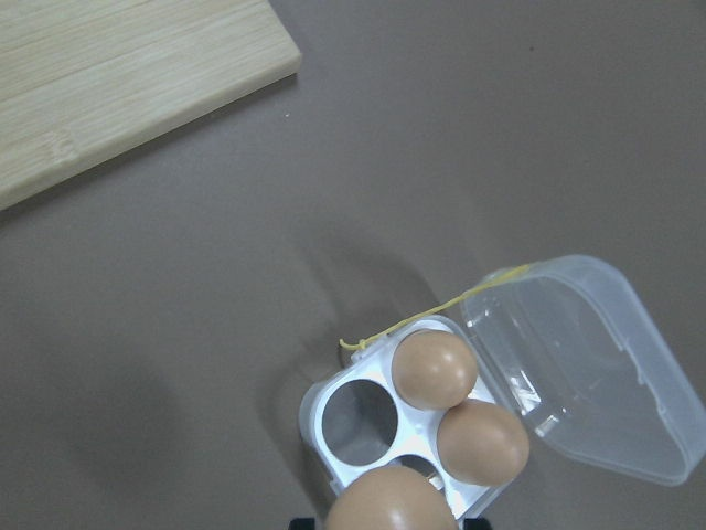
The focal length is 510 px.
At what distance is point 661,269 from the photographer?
0.399m

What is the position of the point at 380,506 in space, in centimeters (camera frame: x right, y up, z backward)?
(0.8, -6.8, -14.6)

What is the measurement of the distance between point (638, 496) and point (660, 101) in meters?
0.318

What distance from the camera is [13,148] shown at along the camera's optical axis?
245 mm

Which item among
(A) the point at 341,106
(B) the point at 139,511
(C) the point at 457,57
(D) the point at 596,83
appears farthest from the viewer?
(D) the point at 596,83

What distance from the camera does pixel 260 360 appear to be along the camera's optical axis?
0.928 ft

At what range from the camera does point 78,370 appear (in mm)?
253

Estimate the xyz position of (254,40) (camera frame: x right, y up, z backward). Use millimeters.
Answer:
(-58, 133, -300)

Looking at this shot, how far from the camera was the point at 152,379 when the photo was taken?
263mm

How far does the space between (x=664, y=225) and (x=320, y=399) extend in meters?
0.322

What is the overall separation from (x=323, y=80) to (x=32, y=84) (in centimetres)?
16.2

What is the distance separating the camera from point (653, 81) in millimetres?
439

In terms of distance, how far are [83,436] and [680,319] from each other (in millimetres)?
413

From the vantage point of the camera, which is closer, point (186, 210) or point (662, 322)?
point (186, 210)

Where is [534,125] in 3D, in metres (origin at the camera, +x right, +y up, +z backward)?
(0.135, 0.107, -0.383)

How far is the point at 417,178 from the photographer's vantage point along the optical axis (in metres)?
0.340

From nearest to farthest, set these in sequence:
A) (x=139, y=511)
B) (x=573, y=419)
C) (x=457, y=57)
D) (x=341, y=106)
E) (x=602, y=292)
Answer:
(x=602, y=292), (x=139, y=511), (x=573, y=419), (x=341, y=106), (x=457, y=57)

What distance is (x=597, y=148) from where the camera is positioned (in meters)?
0.401

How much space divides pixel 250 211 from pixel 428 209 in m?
0.116

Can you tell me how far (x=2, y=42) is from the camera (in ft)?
0.829

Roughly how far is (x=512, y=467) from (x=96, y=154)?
0.262m

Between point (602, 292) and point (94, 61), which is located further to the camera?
point (94, 61)

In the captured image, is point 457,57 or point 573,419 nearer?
point 573,419
